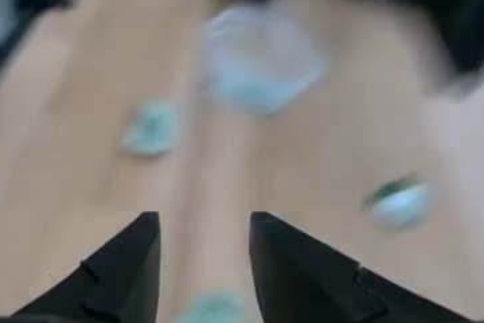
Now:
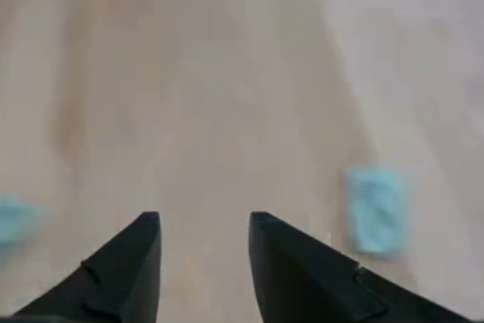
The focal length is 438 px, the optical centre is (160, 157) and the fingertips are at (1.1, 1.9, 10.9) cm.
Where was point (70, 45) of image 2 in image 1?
[253, 166]
